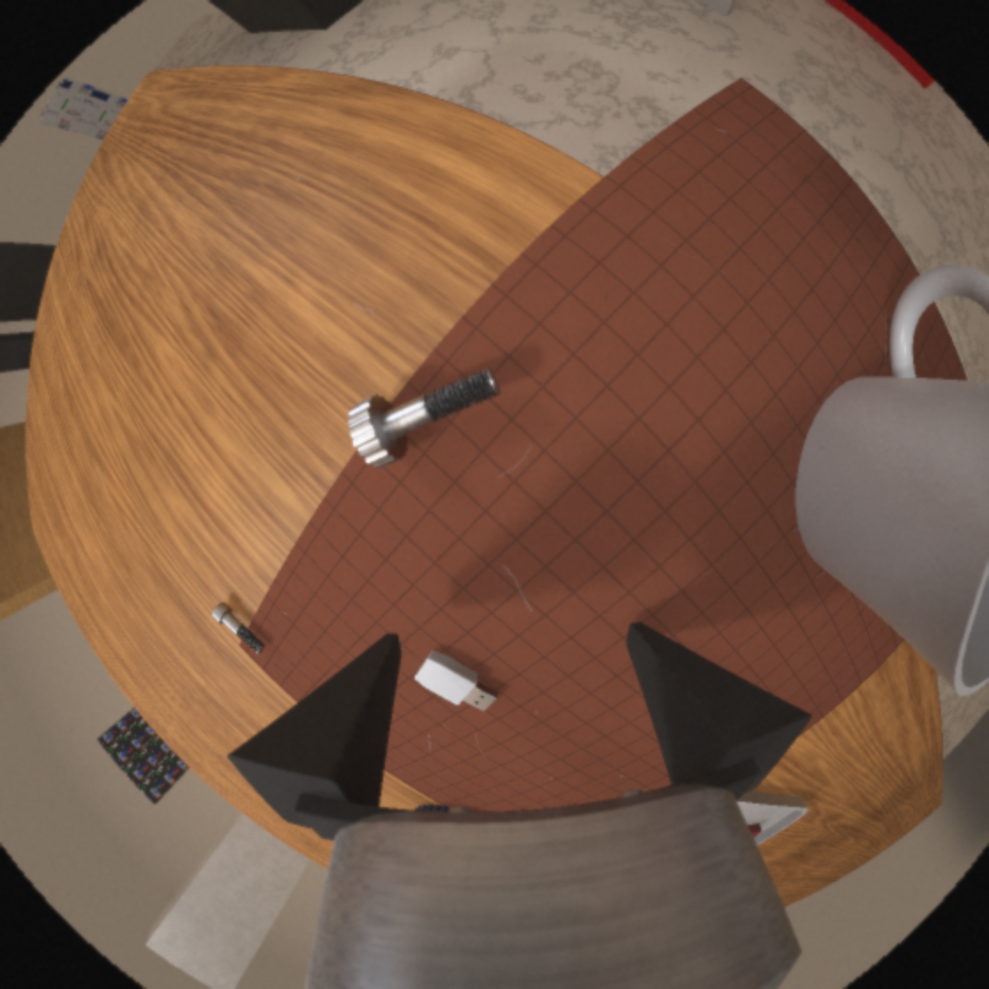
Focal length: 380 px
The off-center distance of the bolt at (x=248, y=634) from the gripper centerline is 14.9 cm left.
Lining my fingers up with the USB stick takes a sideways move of 2.5 cm left.
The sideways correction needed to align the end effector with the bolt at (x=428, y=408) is 2.8 cm left.
